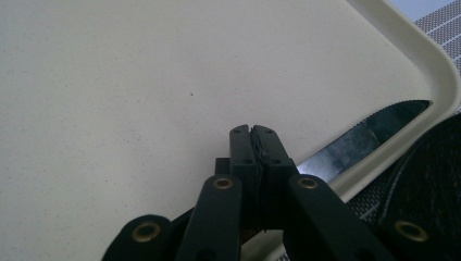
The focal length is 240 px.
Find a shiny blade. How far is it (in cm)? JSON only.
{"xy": [365, 137], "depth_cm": 12.1}
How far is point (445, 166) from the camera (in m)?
0.104
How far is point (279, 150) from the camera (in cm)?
8.1
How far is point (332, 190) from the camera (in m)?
0.065
